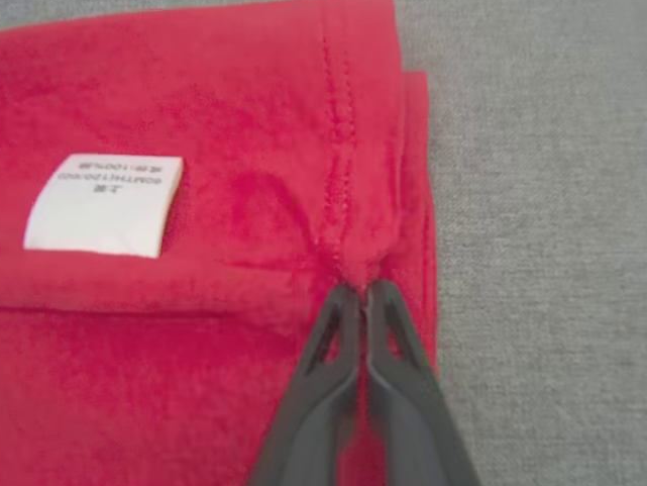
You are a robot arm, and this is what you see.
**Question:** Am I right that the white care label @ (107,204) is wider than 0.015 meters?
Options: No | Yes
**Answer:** Yes

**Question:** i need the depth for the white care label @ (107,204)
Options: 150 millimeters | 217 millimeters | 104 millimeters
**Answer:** 104 millimeters

